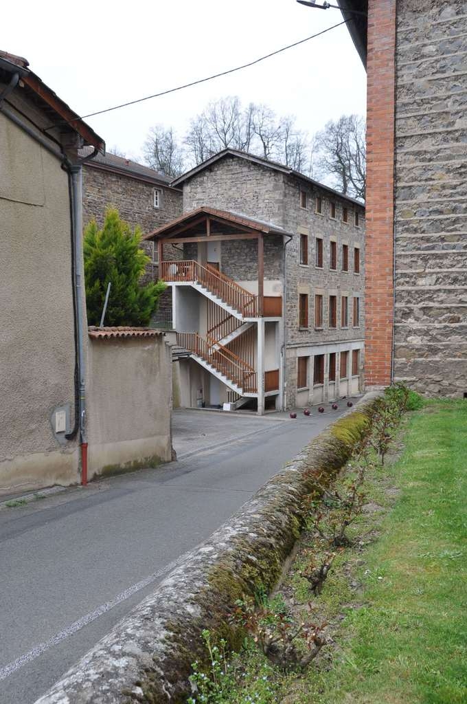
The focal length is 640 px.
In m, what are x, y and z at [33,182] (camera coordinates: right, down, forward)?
(-2.97, -2.52, 9.51)

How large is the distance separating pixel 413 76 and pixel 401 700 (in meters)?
10.7

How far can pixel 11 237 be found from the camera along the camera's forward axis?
29.5ft

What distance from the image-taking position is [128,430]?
1191cm

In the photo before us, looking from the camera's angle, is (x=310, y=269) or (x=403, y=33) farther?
(x=310, y=269)

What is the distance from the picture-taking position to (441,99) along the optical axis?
428 inches

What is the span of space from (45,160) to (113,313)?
401 inches

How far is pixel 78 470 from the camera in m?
10.5

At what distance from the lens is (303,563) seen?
13.8 feet

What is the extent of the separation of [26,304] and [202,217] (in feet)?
56.9

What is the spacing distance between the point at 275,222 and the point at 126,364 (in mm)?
17180

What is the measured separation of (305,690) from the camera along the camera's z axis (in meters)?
2.77

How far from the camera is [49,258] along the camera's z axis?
9797mm

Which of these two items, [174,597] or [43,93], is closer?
[174,597]

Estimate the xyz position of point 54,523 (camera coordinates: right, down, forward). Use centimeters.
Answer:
(-224, 215, 801)

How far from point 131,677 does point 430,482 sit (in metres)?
3.97

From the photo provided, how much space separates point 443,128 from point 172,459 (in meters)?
8.35

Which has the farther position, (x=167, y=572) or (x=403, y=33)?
(x=403, y=33)

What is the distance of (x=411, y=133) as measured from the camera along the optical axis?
36.3 ft

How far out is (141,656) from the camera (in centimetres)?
245

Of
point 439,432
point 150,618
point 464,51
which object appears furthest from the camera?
point 464,51

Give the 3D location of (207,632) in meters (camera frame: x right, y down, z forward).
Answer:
(-0.11, 1.20, 2.73)

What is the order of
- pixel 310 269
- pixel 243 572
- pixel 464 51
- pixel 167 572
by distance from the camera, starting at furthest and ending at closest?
pixel 310 269, pixel 464 51, pixel 167 572, pixel 243 572
